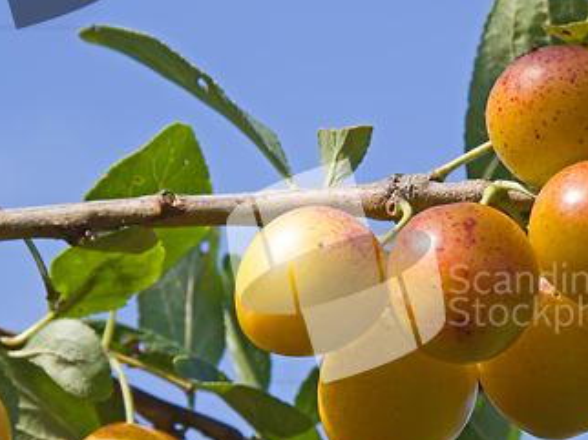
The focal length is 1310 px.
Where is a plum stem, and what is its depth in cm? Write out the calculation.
Pixel: (117, 367)
Edge pixels: (110, 313), (132, 424)
Apparent size = sqrt((132 - 110)**2 + (424 - 313)**2) = 113 px
True size ~ 2.3 cm
Distance from the camera = focal length * true size / apparent size = 1310 * 2.3 / 113 = 26.7 cm
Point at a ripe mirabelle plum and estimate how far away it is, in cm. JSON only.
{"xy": [563, 112], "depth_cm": 21.4}
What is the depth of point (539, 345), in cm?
22.0
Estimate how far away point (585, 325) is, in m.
0.22
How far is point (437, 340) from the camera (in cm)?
20.3
